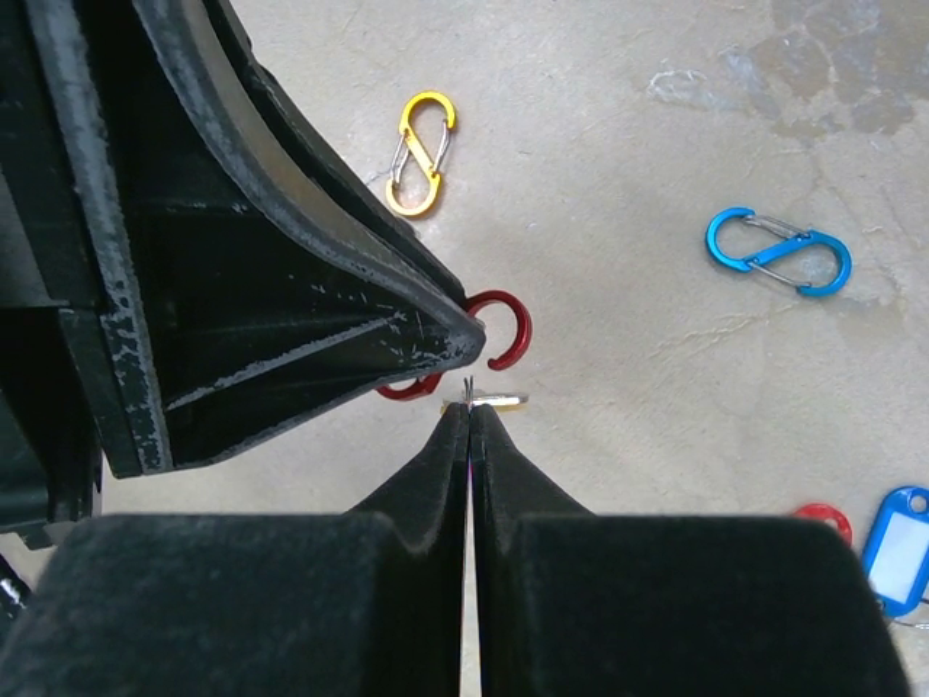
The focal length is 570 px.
**Question:** Which edge of the image, left or right, should be trimmed inward to remove the orange S-shaped clip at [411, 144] while keeping the blue tag at [894, 555]?
**Answer:** left

**Question:** Of the blue tag at [894, 555] and the orange S-shaped clip, how many sit further left in the photo than the orange S-shaped clip: none or one?
**Answer:** none

